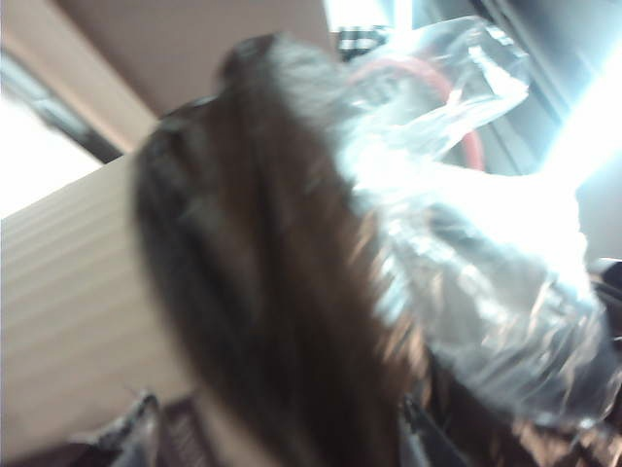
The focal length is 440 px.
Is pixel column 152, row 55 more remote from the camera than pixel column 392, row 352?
yep

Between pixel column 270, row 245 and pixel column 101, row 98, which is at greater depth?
pixel column 101, row 98

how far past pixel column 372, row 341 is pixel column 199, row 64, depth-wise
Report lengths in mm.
515

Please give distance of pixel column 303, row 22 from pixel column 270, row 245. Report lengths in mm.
585

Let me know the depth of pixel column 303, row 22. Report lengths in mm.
630

